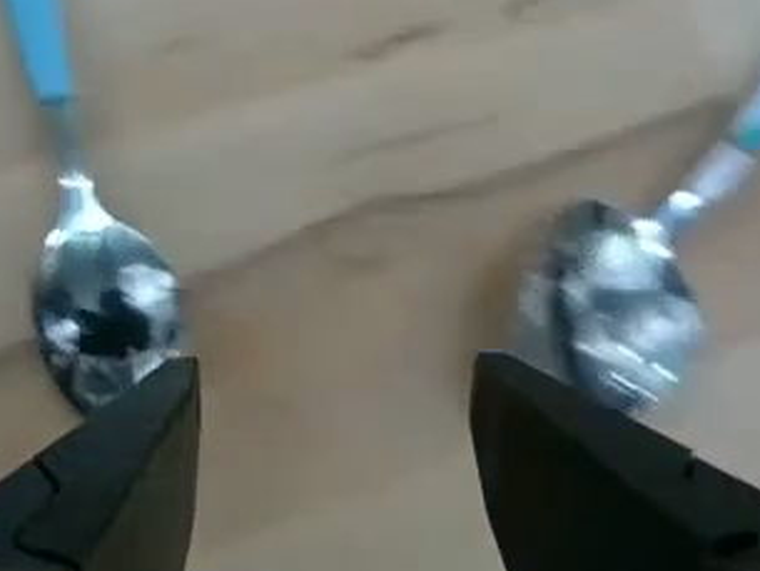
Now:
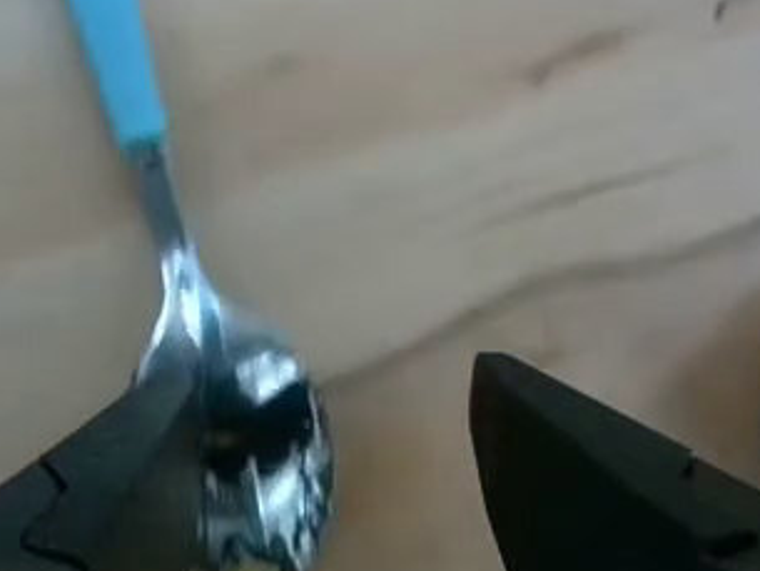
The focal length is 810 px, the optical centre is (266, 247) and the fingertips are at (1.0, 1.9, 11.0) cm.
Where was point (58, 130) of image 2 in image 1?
out of view
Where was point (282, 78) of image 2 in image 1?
[174, 54]
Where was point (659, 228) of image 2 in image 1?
[461, 167]
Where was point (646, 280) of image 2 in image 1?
[449, 206]
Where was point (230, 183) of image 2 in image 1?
[124, 130]
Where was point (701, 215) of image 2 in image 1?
[493, 159]
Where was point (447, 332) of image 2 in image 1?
[291, 242]
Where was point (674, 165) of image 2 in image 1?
[474, 122]
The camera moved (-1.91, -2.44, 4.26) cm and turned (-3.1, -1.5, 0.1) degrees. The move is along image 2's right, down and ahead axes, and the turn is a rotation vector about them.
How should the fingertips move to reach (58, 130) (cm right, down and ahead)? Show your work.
In image 1: out of view, so can't triangulate
Estimated depth ≈ 13.1 cm
Right of the camera = (x - centre x) · depth / focal length = (58 - 266) · 13.1 / 810 = -3.4 cm
Down from the camera = (y - centre y) · depth / focal length = (130 - 247) · 13.1 / 810 = -1.9 cm
From the fingertips = (right, down, depth) - fingertips = (-3.4, -1.9, 13.1) - (1.0, 1.9, 11.0) = (-4.4, -3.8, 2.1) cm
Between the fingers? no
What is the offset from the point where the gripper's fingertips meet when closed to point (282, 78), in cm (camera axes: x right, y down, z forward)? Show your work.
In image 1: (174, 54)
Lens distortion: small
Without the rotation = (174, 54) rotated by (3.1, 1.5, -0.1) degrees = (194, 8)
Shift in x = 194 - 282 = -88 px
Pixels from centre = 194 - 266 = -72 px
Depth = (focal length · move right - pixels from centre · move ahead) / shift = (810 · (-1.91) - (-72) · 4.26) / (-88) = (-1547.1 - (-306.72)) / (-88) = -1240.38 / (-88) = 14.1 cm
Right of the camera = (x - centre x) · depth / focal length = (282 - 266) · 14.1 / 810 = 0.3 cm
Down from the camera = (y - centre y) · depth / focal length = (78 - 247) · 14.1 / 810 = -2.9 cm
From the fingertips = (right, down, depth) - fingertips = (0.3, -2.9, 14.1) - (1.0, 1.9, 11.0) = (-0.7, -4.8, 3.1) cm
Between the fingers? no
